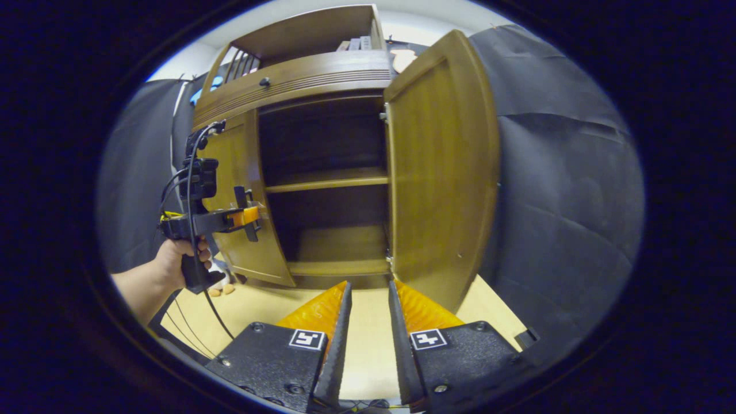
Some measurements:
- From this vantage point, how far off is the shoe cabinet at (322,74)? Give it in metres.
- I'd say 0.274 meters.
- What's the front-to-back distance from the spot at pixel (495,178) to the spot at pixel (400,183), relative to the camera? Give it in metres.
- Depth difference is 0.221 meters.
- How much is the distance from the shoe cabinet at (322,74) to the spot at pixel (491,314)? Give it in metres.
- Close to 0.774 meters.
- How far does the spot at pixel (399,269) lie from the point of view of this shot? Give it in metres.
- 0.402 meters.
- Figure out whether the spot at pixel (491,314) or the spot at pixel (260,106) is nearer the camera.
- Going with the spot at pixel (260,106).
